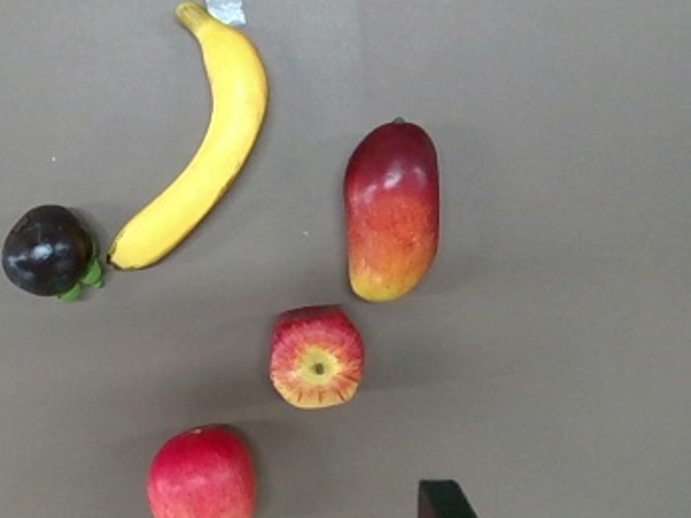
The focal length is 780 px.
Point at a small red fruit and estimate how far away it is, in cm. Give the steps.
Pixel: (202, 488)
Edges: (148, 488), (254, 488)
Size in pixels = 254 - 148 = 106 px
Actual size ≈ 7.3 cm
Depth = focal length * actual size / size in pixels = 780 * 7.3 / 106 = 53.7 cm
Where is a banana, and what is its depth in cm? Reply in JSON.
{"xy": [162, 226], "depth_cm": 52.9}
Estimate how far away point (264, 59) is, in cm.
54.7
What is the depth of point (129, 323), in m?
0.575
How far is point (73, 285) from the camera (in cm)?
53.9
